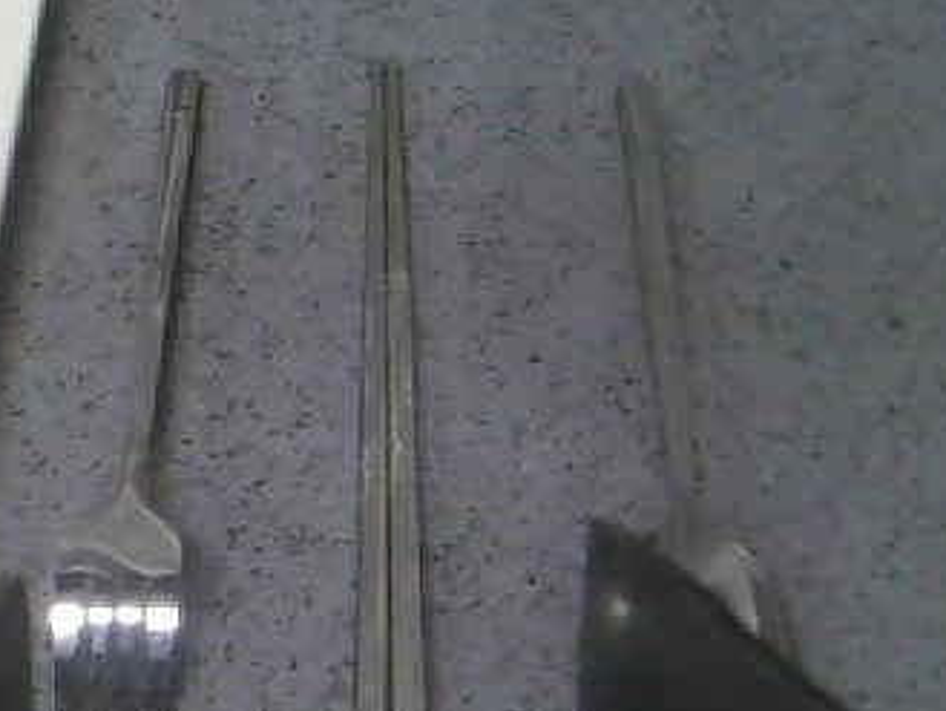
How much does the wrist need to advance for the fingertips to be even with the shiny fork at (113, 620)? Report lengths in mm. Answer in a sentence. The remaining forward travel before the fingers are even with the shiny fork at (113, 620) is 139 millimeters.
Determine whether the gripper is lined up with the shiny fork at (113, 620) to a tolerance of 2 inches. no
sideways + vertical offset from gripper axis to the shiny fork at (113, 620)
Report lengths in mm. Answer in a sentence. To center the shiny fork at (113, 620) on the tool axis, the gripper moves 38 millimeters to the left and 88 millimeters down.
